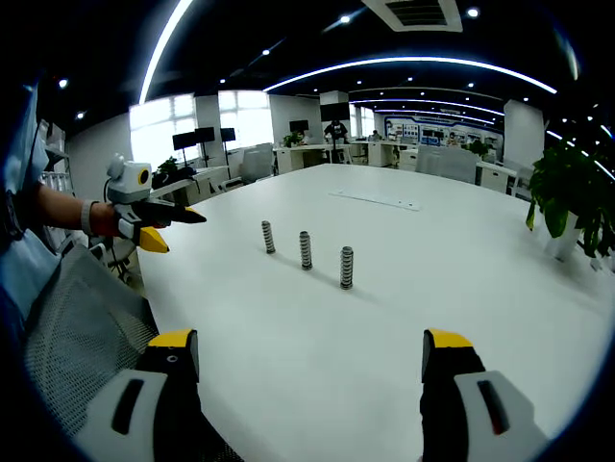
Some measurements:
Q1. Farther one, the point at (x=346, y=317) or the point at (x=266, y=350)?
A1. The point at (x=346, y=317)

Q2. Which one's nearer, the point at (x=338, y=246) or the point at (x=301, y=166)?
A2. The point at (x=338, y=246)

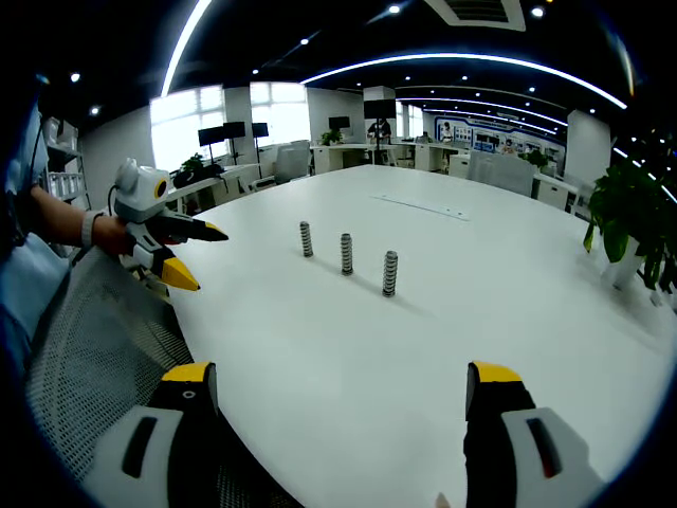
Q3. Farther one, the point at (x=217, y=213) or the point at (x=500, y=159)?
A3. The point at (x=500, y=159)

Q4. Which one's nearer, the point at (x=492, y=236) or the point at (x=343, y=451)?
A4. The point at (x=343, y=451)

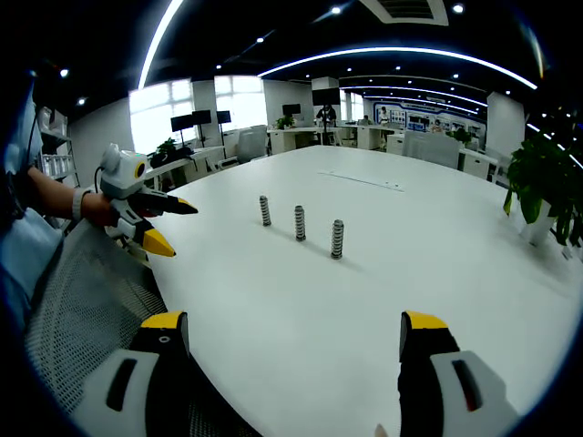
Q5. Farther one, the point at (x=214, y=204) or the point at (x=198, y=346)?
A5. The point at (x=214, y=204)

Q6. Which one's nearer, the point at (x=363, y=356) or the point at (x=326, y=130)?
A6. The point at (x=363, y=356)

